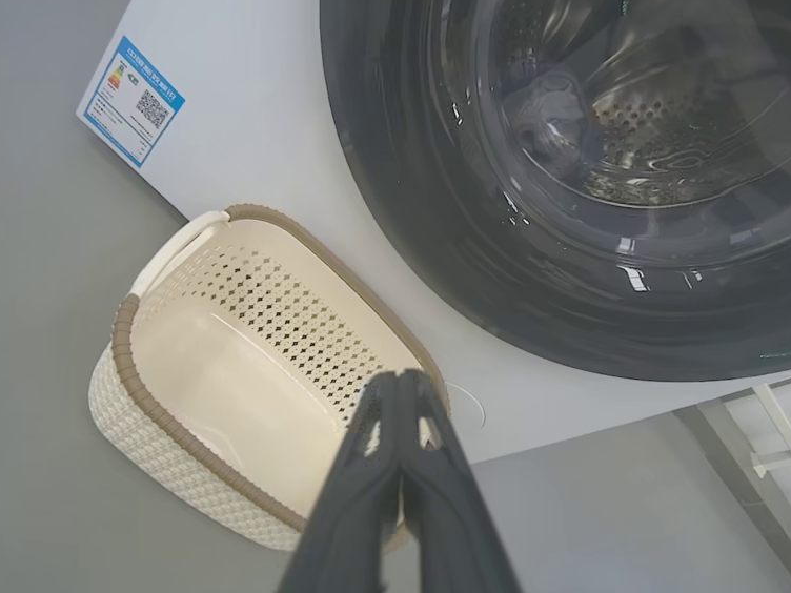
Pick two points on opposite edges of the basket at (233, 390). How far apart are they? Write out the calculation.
Physical size ≈ 23.6 cm
Endpoints: (149, 475), (351, 273)
Size in pixels = √((351 - 149)² + (475 - 273)²) = 286 px
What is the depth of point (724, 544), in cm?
135.9
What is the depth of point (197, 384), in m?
0.481
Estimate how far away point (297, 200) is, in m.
0.463
